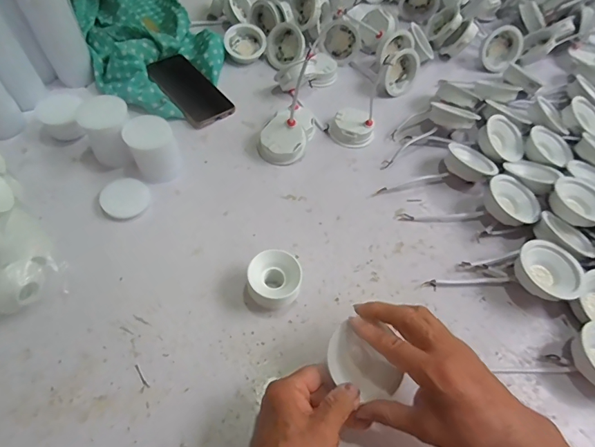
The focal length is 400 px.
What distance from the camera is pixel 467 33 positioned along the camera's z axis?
708 mm

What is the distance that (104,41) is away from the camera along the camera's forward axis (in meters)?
0.634

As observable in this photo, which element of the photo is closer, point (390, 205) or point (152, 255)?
point (152, 255)

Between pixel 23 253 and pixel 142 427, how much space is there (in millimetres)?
217

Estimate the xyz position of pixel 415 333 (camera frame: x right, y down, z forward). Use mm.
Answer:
(97, 91, 339)

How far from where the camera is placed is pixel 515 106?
0.693 meters

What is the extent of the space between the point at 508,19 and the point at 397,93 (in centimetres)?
35.2

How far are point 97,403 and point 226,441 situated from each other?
0.429 ft

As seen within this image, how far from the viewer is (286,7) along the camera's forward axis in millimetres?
678

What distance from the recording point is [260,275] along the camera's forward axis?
1.393 feet

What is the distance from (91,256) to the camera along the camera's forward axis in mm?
454

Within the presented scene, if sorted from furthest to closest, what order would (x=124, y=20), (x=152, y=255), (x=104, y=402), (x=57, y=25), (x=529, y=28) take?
(x=529, y=28), (x=124, y=20), (x=57, y=25), (x=152, y=255), (x=104, y=402)

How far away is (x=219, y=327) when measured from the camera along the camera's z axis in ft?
1.398

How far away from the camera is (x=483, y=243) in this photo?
1.728 feet

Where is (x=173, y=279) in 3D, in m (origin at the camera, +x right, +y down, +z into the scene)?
(-0.144, 0.065, 0.450)

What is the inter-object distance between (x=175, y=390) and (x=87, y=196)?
276 millimetres

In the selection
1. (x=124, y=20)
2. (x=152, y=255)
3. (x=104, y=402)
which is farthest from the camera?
(x=124, y=20)

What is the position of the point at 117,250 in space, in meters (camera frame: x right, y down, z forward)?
(-0.218, 0.032, 0.463)

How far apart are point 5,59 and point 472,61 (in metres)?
0.754

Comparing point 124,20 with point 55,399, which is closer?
point 55,399

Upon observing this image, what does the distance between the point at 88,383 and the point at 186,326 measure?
0.359 feet

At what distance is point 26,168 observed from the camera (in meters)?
0.516

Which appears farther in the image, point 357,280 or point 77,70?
point 77,70
